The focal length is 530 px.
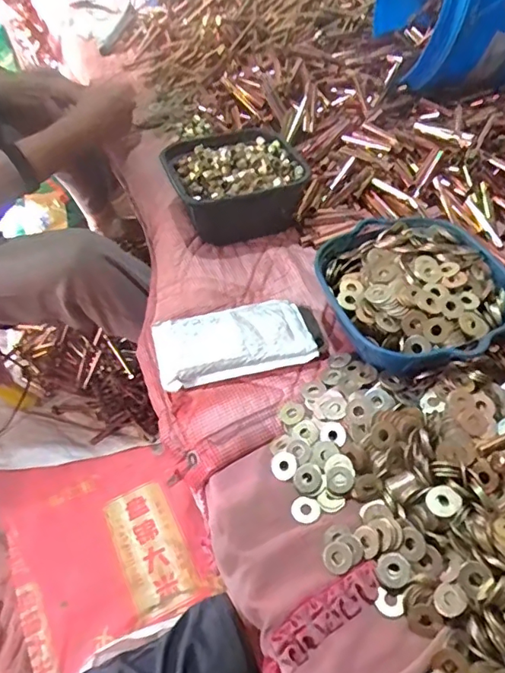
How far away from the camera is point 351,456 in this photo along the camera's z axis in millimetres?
478

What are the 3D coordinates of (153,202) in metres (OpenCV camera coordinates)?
(-0.148, -0.201, 0.786)

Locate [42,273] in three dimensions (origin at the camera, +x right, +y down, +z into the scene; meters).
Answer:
(-0.293, -0.089, 0.735)

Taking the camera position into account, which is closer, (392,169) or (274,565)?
(274,565)

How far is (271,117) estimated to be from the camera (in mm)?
838

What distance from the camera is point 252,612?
1.373 feet

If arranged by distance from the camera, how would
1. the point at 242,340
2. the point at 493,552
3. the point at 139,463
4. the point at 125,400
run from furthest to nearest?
the point at 125,400, the point at 139,463, the point at 242,340, the point at 493,552

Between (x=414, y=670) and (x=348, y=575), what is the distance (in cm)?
7.7

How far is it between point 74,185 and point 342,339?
817 millimetres

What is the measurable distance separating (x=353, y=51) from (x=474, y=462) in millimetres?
777

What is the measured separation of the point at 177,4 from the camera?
46.22 inches

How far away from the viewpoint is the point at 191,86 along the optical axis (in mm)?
1011

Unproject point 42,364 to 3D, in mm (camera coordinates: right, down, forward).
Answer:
(-452, 60, 1132)

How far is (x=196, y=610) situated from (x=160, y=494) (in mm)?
430

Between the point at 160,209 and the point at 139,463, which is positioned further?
the point at 139,463

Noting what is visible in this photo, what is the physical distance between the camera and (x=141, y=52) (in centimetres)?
116.5

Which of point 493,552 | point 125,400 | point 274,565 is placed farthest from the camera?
point 125,400

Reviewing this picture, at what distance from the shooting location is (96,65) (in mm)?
1221

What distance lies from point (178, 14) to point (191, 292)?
0.849 metres

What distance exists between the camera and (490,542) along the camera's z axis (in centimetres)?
40.4

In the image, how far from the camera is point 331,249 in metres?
0.583

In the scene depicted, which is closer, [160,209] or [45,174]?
[160,209]

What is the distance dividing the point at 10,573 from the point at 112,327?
0.448m
